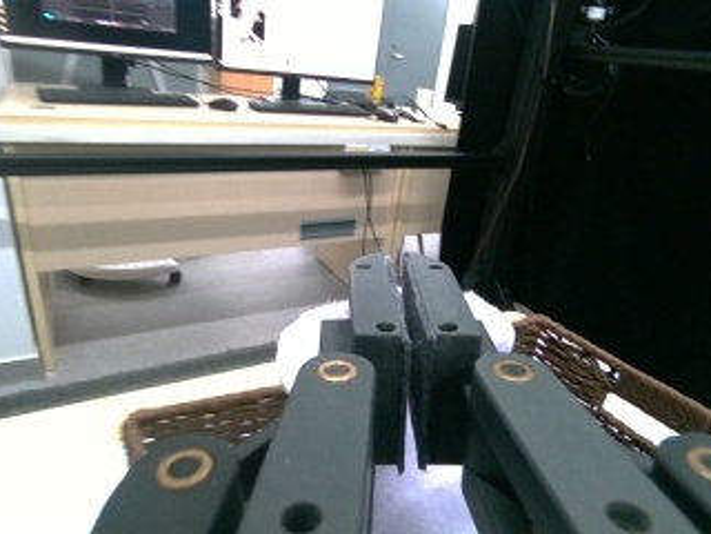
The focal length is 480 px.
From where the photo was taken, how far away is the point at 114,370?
146.4 cm

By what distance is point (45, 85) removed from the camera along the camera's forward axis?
1.535 meters

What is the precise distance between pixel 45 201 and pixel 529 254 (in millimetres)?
1541

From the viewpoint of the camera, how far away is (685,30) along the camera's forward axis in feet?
4.236

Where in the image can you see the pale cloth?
(303, 339)

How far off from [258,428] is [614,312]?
56.29 inches

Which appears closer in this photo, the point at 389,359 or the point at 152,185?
the point at 389,359

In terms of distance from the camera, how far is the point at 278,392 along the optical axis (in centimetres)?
34.2

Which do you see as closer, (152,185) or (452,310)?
(452,310)

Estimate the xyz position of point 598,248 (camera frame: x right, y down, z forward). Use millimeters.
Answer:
(757, -59, 1516)

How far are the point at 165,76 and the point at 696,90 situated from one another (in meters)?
1.701

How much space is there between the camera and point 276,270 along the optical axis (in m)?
2.244

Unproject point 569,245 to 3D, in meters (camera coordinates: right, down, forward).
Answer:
(0.708, -0.070, 1.608)

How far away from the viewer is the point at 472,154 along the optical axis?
1511mm

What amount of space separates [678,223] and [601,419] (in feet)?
3.705

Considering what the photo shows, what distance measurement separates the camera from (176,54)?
162.2cm

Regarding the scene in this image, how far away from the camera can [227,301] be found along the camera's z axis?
1924mm

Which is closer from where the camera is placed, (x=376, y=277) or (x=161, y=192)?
(x=376, y=277)
